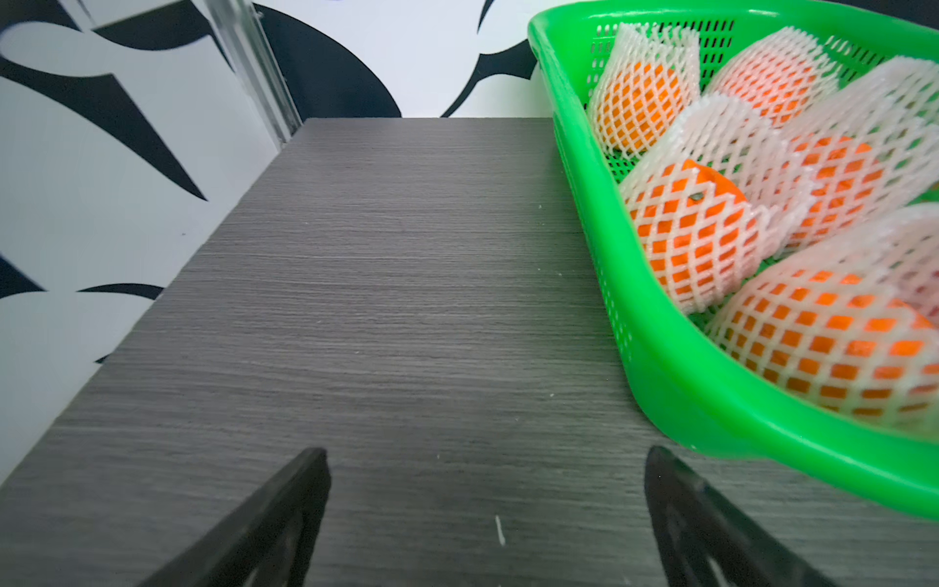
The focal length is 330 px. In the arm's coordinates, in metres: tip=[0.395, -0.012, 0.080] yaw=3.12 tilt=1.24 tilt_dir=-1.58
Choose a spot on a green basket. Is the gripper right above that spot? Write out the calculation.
Green basket: pixel (722, 412)
Spot straight below the gripper: (482, 517)
Error right in the image ≈ 0.065 m
Error up in the image ≈ 0.008 m
Image right, in the arm's axes = (cos(yaw), sin(yaw)) = (cos(3.12), sin(3.12)) = (-1.000, 0.022)
Image up, in the arm's axes = (-sin(yaw), cos(yaw)) = (-0.022, -1.000)
Move = error right · image right + error up · image up = 0.065 · (-1.000, 0.022) + 0.008 · (-0.022, -1.000) = (-0.065, -0.007) m
New position = tip + move = (0.395, -0.012) + (-0.065, -0.007) = (0.330, -0.019) m
Length of the move = √((-0.065)² + (-0.007)²) = 0.065 m
Lined up (within 0.02 m)? 0.065 ≥ 0.02, so no
